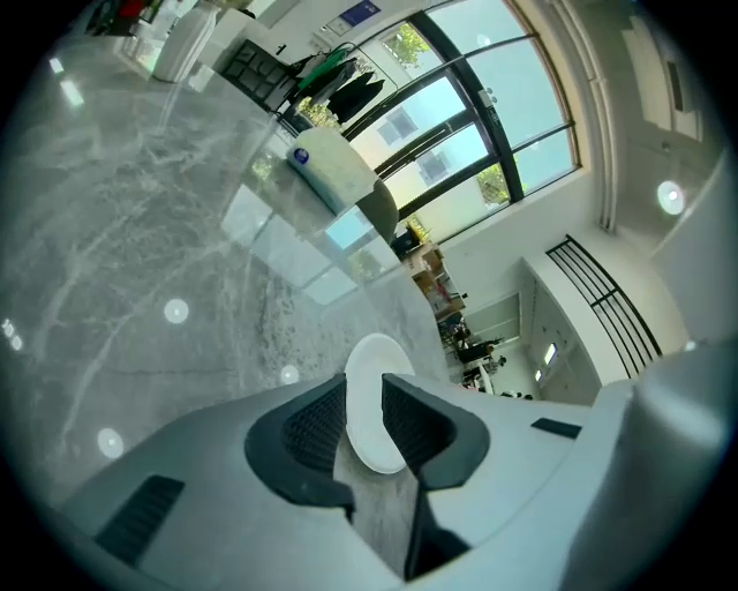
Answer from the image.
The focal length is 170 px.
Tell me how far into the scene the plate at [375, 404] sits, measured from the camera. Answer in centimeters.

Depth: 16.8 centimeters.

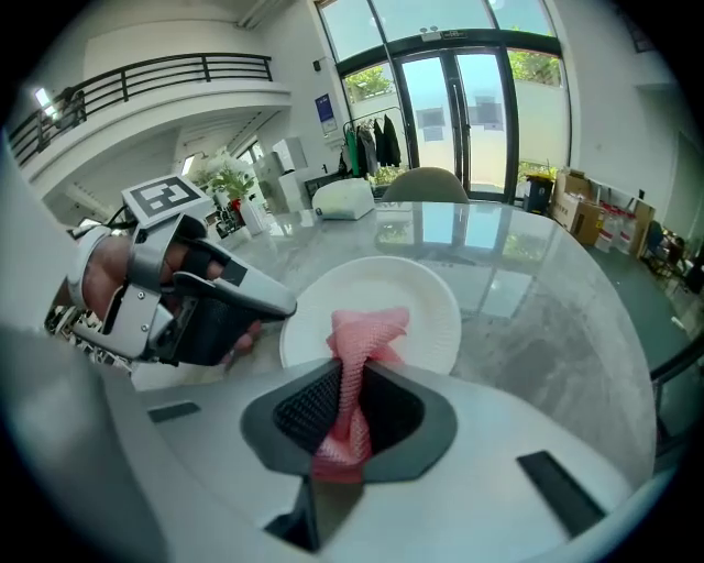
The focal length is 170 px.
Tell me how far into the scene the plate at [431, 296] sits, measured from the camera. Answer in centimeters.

Depth: 14.0 centimeters.

